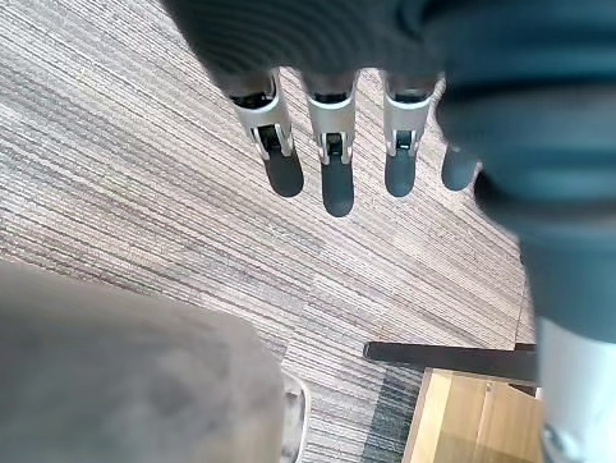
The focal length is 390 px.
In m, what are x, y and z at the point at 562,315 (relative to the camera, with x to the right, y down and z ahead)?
(0.036, 0.012, 0.050)

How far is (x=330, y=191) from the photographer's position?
0.520ft

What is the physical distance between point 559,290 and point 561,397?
20 mm

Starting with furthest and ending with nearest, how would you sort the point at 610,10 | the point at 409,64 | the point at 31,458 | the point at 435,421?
the point at 435,421, the point at 31,458, the point at 409,64, the point at 610,10

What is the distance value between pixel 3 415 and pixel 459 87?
0.154 m

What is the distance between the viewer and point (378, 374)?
470 mm

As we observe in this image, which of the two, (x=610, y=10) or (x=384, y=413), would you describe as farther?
(x=384, y=413)

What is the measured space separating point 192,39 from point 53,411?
5.14 inches

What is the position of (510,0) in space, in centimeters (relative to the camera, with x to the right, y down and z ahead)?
(2.1, -2.4, 4.0)

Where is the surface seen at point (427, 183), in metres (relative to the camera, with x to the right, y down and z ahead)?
(0.183, -0.073, 0.576)

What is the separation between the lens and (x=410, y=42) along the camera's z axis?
0.058 m

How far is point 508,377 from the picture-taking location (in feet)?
0.910

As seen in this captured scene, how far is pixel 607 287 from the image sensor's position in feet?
0.144

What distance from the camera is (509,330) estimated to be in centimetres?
59.5

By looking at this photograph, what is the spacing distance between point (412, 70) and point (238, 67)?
33 millimetres

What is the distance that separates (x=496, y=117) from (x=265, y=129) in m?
0.095

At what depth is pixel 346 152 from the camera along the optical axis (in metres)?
0.148

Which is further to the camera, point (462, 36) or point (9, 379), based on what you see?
point (9, 379)

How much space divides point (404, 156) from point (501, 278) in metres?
0.554

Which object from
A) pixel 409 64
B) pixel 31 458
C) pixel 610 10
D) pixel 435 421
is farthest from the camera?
pixel 435 421

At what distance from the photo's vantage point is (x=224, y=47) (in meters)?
0.074

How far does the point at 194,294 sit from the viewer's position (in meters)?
0.397

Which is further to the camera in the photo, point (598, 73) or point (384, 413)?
point (384, 413)
